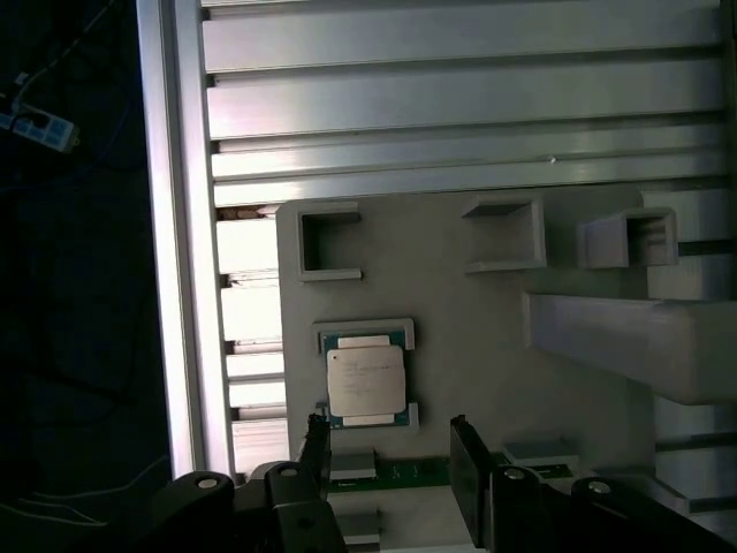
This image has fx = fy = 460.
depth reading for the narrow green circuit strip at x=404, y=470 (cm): 25.5
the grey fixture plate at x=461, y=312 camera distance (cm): 26.7
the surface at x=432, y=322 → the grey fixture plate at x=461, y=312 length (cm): 1.8
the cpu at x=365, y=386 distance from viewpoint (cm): 25.1
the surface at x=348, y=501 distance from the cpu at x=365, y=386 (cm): 7.2
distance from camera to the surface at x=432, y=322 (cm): 26.7
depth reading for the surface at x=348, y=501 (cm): 26.4
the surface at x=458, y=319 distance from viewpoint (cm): 26.7
